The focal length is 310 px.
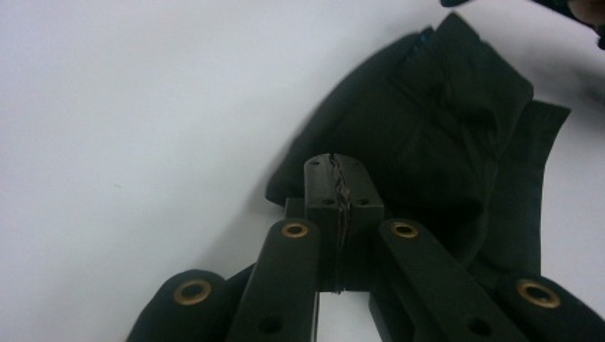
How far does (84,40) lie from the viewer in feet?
0.674

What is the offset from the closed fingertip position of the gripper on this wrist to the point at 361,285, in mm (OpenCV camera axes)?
(7, 24, -29)

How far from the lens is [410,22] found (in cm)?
28.7

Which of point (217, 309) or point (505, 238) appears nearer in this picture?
point (217, 309)

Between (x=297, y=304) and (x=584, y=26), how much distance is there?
0.462 m

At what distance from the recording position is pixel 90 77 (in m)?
0.190

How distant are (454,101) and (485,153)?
0.132 ft

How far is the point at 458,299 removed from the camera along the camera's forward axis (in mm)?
52

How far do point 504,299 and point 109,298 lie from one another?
14.2 cm

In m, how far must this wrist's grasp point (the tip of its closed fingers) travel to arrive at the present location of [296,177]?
0.050

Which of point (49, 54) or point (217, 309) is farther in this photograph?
point (49, 54)

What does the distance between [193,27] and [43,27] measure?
9.8 centimetres

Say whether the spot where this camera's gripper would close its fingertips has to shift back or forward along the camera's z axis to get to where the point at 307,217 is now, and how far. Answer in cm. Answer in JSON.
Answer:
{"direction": "back", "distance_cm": 3.1}

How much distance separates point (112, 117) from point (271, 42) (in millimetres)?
125

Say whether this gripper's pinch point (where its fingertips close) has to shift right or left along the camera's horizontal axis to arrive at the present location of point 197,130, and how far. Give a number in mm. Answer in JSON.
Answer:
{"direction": "left", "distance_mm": 72}

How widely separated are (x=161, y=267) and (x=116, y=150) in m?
0.073

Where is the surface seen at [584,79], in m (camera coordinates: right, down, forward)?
(0.261, -0.086, 0.285)

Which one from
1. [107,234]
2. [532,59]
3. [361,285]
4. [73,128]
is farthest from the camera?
[532,59]

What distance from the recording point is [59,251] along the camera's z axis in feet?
0.446

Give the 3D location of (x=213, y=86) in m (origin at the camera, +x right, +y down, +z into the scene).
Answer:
(-0.059, -0.056, 0.203)

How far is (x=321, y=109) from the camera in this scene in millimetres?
204

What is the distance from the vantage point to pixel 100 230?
14.4 cm

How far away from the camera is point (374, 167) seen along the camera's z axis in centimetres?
18.1

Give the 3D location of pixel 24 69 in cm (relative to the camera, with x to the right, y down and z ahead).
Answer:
(-16.9, -6.2, 18.7)

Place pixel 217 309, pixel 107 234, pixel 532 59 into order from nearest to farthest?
pixel 217 309 < pixel 107 234 < pixel 532 59

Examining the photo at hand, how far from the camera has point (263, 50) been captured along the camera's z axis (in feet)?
0.755

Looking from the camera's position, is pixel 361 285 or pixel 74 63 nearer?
pixel 361 285
